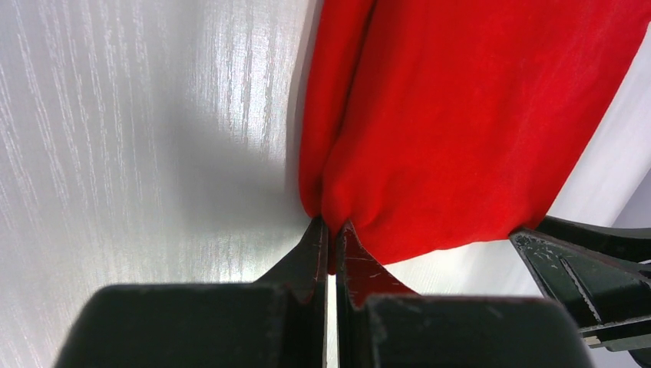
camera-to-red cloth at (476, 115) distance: 156 mm
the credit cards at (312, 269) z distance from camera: No credit cards visible
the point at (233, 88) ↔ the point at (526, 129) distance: 160 mm
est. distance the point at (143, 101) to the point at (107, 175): 23 mm
